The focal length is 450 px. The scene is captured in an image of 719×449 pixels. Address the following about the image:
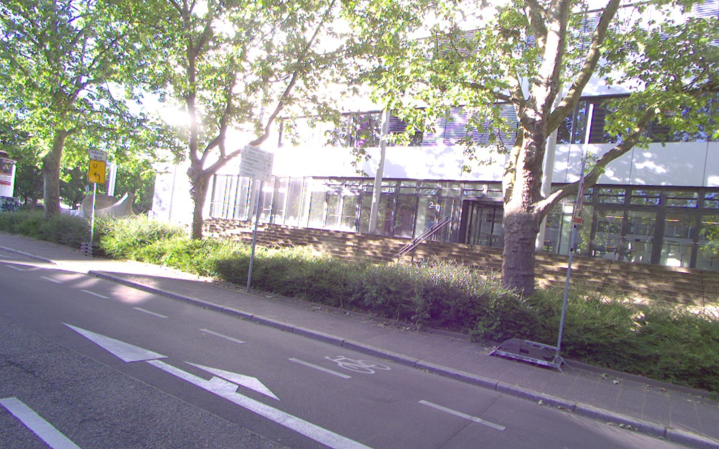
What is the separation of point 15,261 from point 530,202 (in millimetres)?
13963

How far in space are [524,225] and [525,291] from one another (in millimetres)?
1228

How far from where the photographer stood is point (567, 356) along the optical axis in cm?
727

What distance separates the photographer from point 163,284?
11.4 m

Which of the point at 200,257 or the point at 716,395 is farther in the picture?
the point at 200,257

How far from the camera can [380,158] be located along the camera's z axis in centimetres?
2063

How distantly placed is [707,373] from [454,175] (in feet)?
55.5

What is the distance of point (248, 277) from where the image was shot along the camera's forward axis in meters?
11.8

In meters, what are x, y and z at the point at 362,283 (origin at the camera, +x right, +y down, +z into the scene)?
(0.08, 1.28, 9.85)

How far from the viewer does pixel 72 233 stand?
17.1 m

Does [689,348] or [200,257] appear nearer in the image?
[689,348]

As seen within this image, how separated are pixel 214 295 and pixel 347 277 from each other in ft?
10.4

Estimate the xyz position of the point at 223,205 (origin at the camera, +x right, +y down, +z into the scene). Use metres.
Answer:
(-9.84, -1.31, 32.93)

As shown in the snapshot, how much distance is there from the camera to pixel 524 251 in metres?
8.42

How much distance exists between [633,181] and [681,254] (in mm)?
3335

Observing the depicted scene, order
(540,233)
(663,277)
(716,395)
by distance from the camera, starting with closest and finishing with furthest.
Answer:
(716,395) → (540,233) → (663,277)

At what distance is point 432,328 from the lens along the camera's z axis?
28.5 feet

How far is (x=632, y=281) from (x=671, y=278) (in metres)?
1.21

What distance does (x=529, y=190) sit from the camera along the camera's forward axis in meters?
8.54

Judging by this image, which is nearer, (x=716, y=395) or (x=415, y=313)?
(x=716, y=395)

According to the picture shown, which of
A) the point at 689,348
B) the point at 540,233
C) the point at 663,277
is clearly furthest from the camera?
the point at 663,277

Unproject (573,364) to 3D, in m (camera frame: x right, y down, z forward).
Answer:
(3.54, 2.24, 7.10)

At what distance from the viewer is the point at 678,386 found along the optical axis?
631 centimetres
